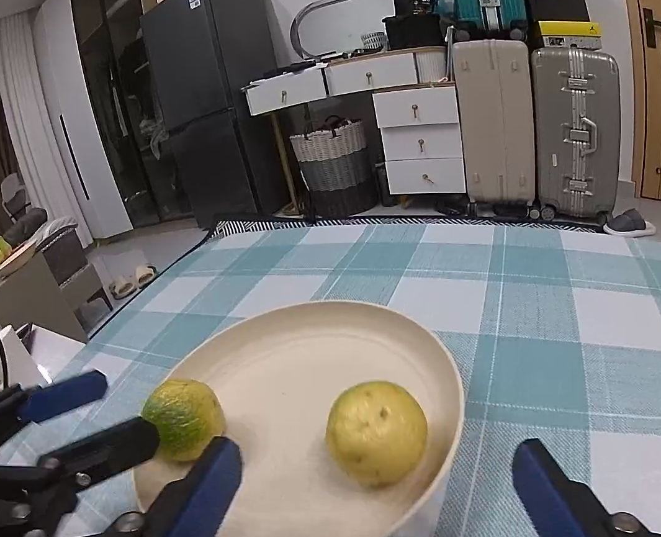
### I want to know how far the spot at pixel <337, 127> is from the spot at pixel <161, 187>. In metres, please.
approximately 1.396m

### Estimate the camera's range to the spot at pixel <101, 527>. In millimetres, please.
approximately 174mm

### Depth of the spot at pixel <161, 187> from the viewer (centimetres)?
approximately 244.7cm

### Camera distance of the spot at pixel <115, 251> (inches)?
approximately 107.1in

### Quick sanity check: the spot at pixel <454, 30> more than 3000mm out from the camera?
no

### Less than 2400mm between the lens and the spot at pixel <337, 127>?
yes

